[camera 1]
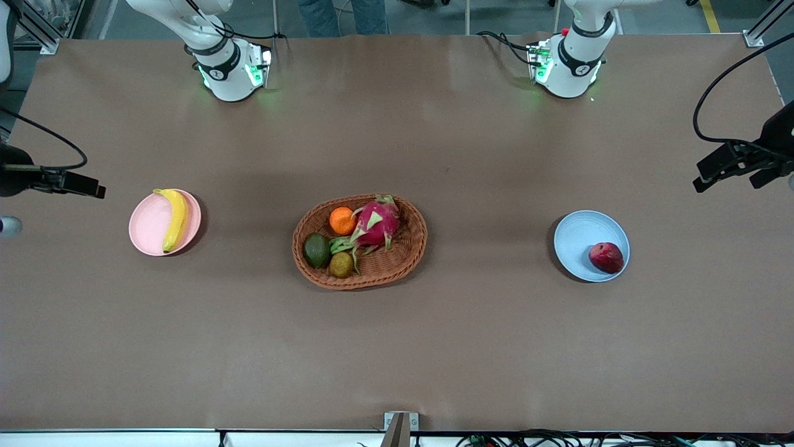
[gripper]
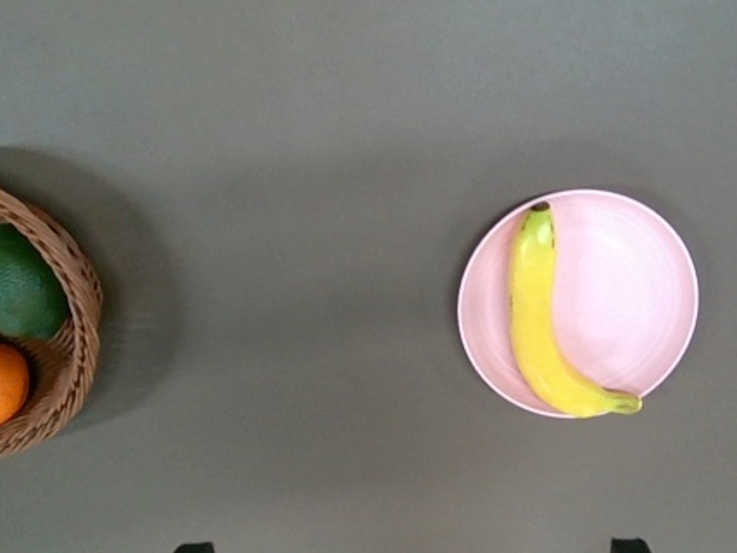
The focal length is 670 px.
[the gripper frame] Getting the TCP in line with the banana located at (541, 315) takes 8 cm to the right and 1 cm up.
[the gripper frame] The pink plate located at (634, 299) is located 44 cm from the end effector's fingertips.
